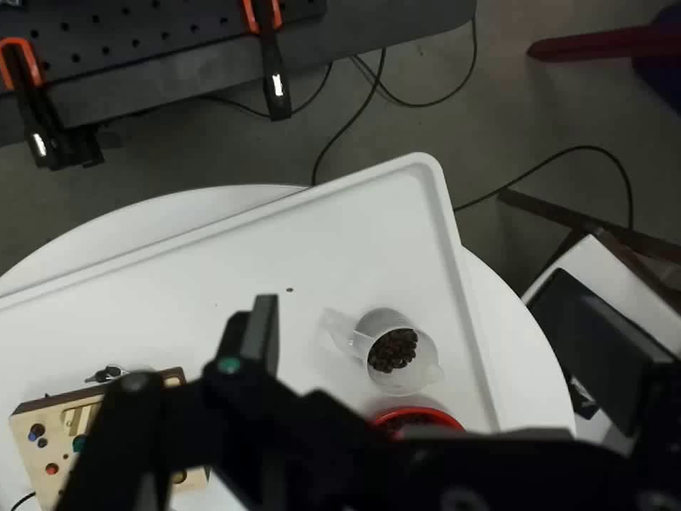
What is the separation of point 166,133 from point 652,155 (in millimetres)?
1411

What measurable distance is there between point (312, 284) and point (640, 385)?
0.51m

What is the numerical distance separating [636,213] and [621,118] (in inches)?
11.69

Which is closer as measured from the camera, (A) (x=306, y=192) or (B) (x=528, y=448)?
(B) (x=528, y=448)

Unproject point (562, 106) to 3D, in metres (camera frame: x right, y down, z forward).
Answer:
(0.630, -0.423, 1.511)

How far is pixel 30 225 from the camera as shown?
4.415 ft

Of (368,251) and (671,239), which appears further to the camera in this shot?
(671,239)

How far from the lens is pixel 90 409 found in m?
0.59

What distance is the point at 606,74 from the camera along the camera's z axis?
151.0 cm

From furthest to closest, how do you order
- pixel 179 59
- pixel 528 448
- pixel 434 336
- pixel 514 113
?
pixel 514 113 → pixel 434 336 → pixel 179 59 → pixel 528 448

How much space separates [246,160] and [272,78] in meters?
0.88

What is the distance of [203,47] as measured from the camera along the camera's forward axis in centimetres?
53.8

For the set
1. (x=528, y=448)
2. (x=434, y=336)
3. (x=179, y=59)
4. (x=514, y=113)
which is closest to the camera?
(x=528, y=448)

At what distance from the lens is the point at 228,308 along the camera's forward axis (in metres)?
0.62

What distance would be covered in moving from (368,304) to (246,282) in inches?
5.97

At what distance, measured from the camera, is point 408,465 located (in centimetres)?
8.0

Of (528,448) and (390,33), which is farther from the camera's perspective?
(390,33)

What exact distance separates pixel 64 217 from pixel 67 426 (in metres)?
0.92

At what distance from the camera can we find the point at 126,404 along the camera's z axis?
9.8 centimetres

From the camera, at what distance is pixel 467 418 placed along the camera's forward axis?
2.320 ft

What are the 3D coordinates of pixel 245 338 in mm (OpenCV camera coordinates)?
(-24, 21, 131)

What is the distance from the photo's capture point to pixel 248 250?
1.984ft

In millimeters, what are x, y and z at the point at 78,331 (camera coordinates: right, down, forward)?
(-306, 89, 596)
